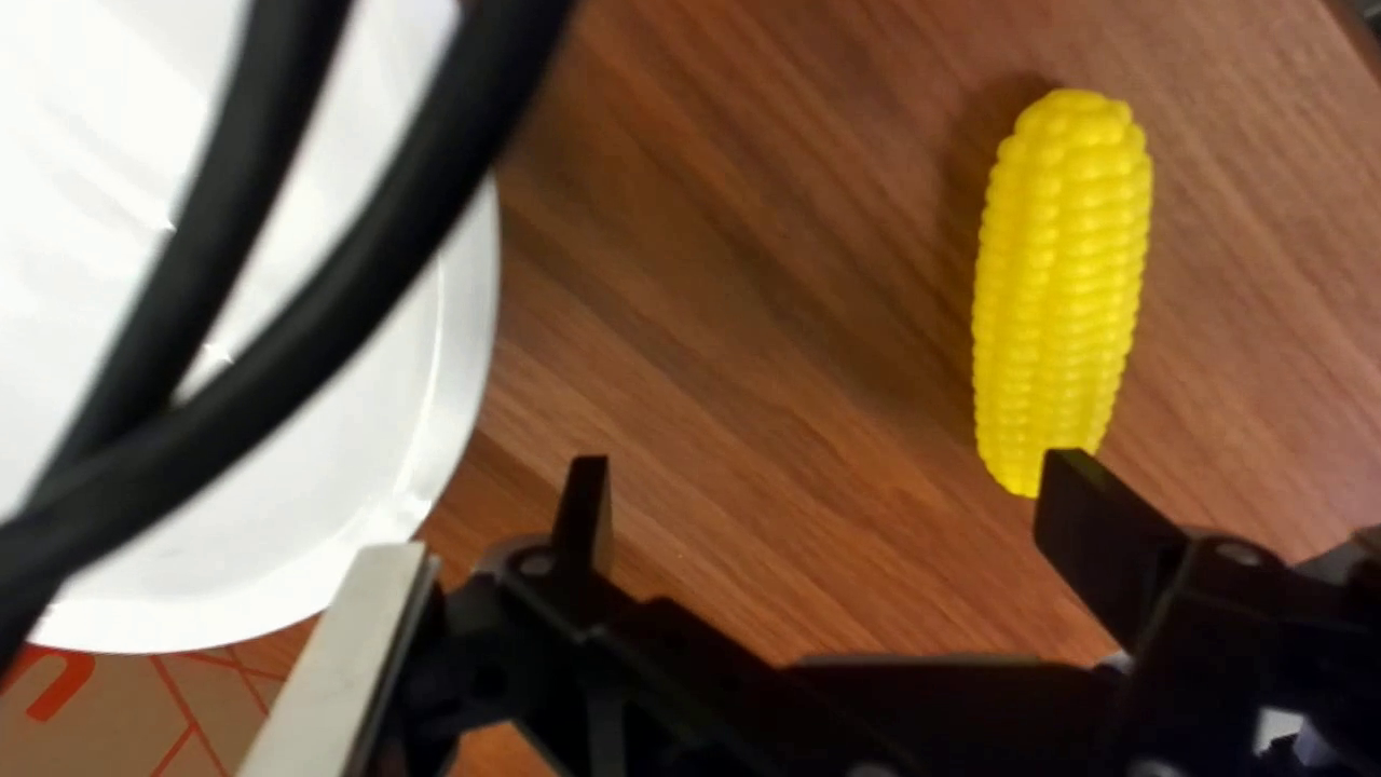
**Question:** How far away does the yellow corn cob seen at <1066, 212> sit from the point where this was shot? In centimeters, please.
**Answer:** 14.8 centimeters

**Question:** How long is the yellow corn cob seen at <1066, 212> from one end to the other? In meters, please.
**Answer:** 0.085 meters

